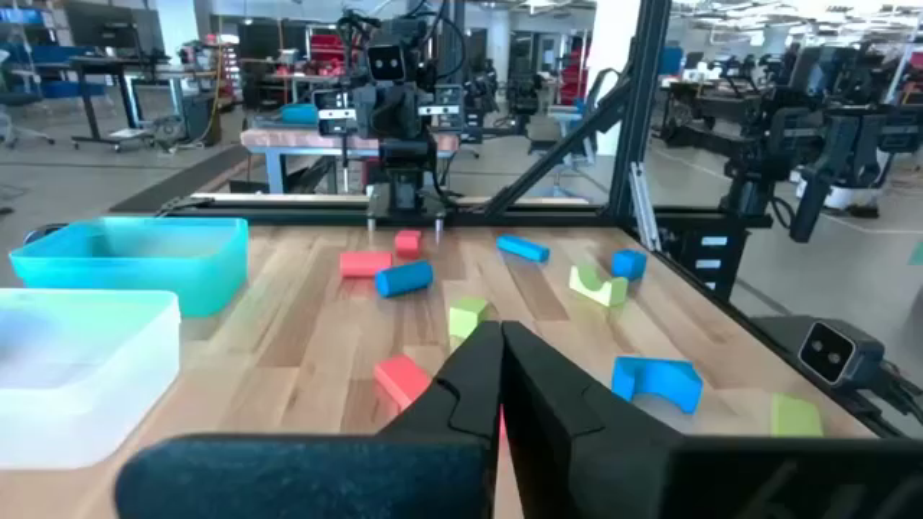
Q1. Lateral shift needed to align the end effector with the blue block at <661, 376>?
A1. For the blue block at <661, 376>: 14.7cm right.

Q2. Which direction and how far sideways to align the fingertips with the blue cylinder at <398, 280>?
A2. About 8.5cm left.

Q3. Robot, how far forward along the tool axis is the blue cylinder at <398, 280> from your fingertips?
A3. Roughly 38.3cm ahead of the tips.

